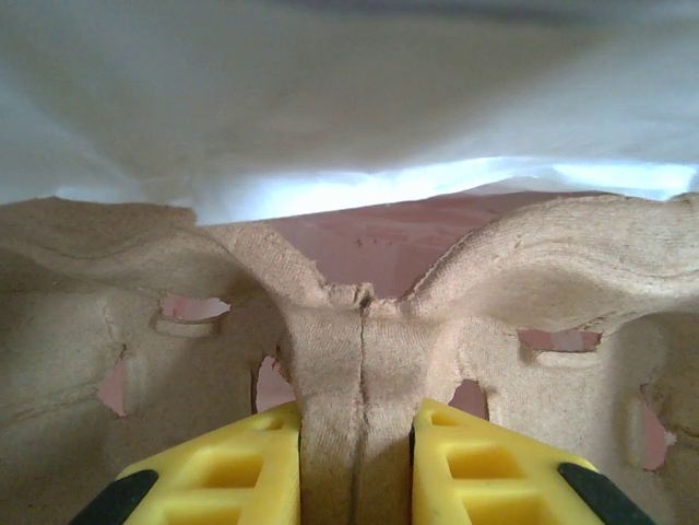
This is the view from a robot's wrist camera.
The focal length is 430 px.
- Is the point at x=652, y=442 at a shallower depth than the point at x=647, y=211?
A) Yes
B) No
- B
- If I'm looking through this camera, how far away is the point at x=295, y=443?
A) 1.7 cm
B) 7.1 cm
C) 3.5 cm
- B
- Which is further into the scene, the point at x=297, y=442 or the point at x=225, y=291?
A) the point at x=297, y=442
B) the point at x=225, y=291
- B
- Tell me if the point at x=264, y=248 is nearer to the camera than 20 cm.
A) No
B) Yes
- B
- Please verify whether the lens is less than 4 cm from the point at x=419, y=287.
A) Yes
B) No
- B
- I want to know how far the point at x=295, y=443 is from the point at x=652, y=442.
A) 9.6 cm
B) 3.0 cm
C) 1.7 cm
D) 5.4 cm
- A
